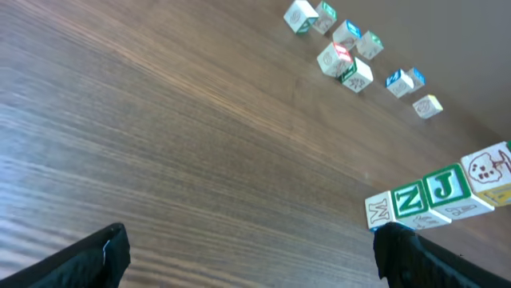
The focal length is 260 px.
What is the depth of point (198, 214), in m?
0.166
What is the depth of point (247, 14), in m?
0.318
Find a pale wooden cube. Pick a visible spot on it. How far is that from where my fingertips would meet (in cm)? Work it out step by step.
Where the fingertips would meet: pixel (254, 236), depth ≈ 9.5 cm
Pale wooden cube: pixel (428, 107), depth ≈ 45.3 cm
Forward = object depth - fingertip depth = 45.3 - 9.5 = 35.8 cm
Right of the fingertips ≈ 30.2 cm
Down from the fingertips ≈ -9.9 cm
Straight-line distance = sqrt(forward^2 + right^2 + down^2) = sqrt(35.8^2 + 30.2^2 + (-9.9)^2) = 47.9 cm
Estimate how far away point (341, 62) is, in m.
0.336
